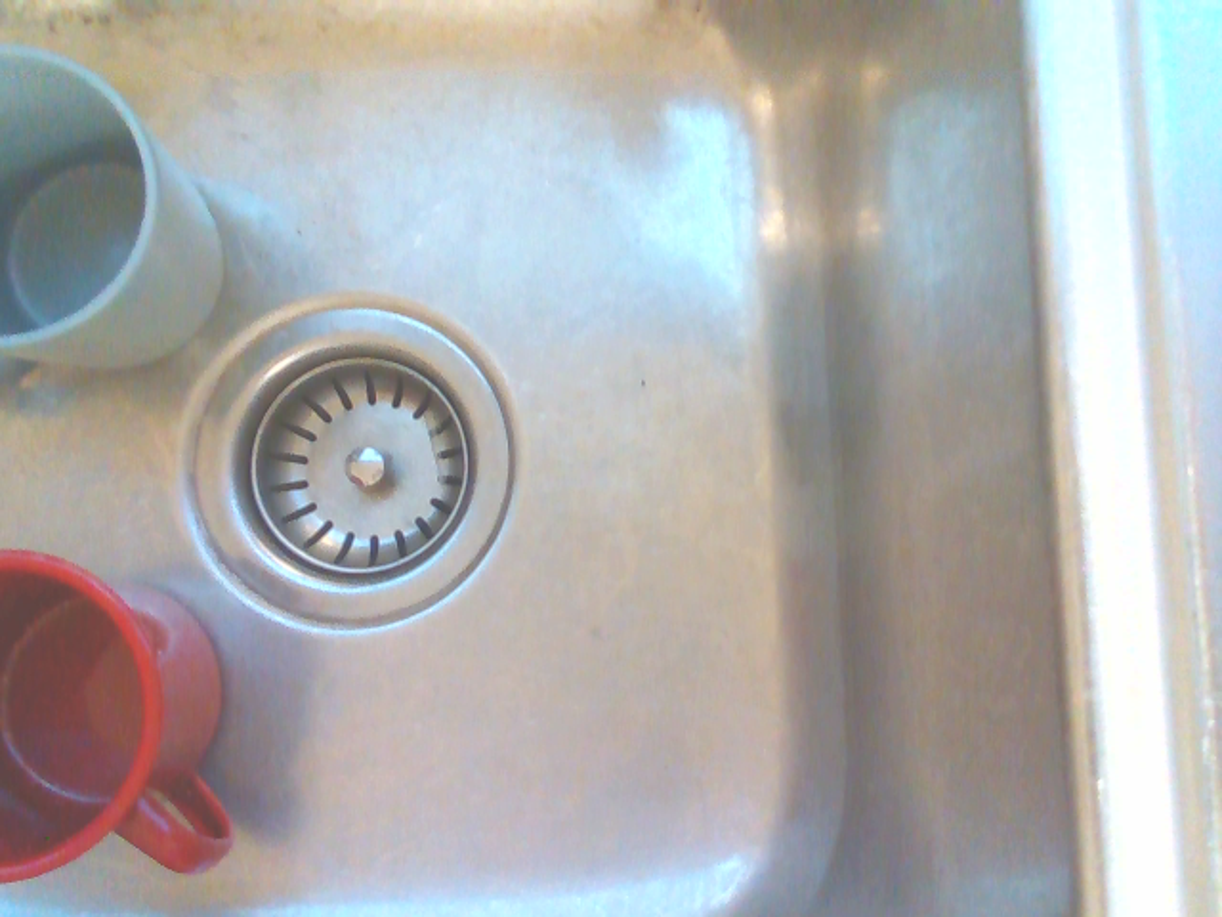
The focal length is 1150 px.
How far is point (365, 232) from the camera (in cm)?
40.7
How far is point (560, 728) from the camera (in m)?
0.391
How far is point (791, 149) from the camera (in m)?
0.391
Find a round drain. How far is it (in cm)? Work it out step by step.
Position in the image: (358, 467)
Edges: (252, 467), (468, 467)
Apparent span = 468 − 252 = 216 px
Real span ≈ 7.6 cm
Distance from the camera = focal length × real span / apparent span = 1150 × 7.6 / 216 = 40.5 cm
